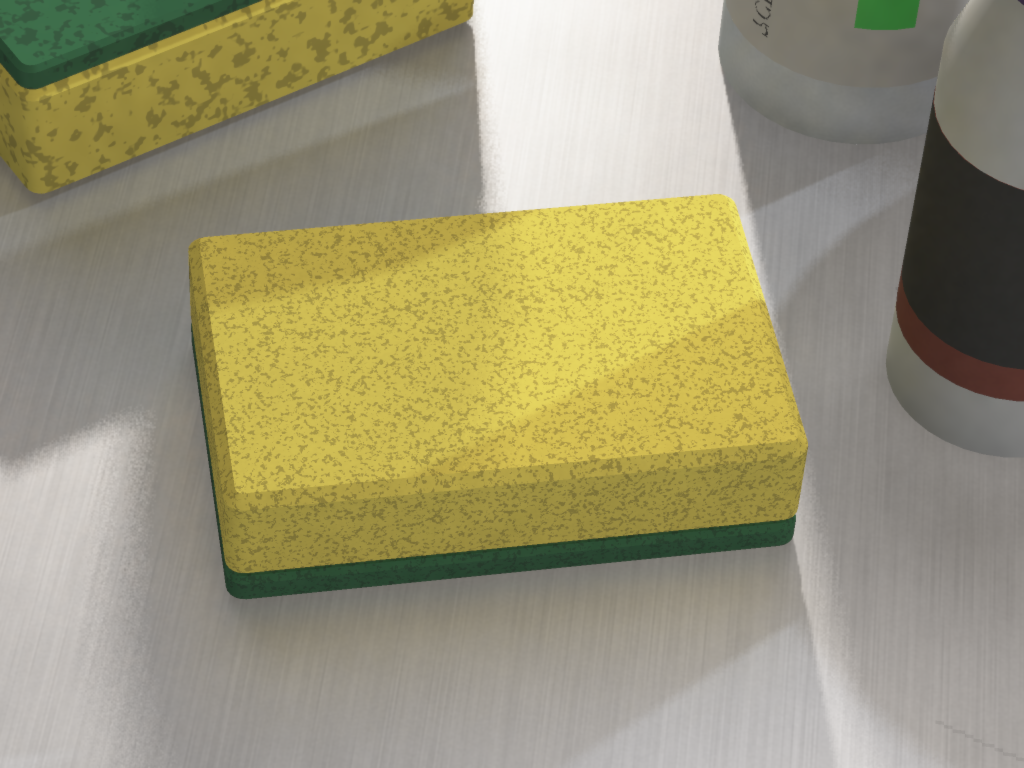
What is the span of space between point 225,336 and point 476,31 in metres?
0.12

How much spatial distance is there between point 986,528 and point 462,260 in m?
0.10

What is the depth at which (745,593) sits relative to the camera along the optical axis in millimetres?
574

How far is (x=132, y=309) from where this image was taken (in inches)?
24.16

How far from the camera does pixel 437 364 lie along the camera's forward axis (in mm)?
571

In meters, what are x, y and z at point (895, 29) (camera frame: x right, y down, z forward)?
(0.073, -0.067, 0.631)

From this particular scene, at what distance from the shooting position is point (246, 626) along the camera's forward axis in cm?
56.4

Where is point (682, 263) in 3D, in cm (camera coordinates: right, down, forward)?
(3.0, -2.1, 59.1)

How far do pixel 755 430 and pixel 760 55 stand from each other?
0.365ft

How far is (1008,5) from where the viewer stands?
0.54m

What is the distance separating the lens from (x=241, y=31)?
0.63m

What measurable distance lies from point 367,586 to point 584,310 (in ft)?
0.20

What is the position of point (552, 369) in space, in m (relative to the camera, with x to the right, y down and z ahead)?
(0.007, -0.002, 0.572)

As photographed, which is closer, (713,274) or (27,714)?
(27,714)

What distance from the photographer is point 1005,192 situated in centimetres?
55.4

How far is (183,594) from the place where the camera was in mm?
568

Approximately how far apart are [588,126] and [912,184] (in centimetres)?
6.4

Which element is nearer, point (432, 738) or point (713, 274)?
point (432, 738)

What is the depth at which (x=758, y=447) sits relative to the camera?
0.56 metres

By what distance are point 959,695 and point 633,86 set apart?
0.523 feet
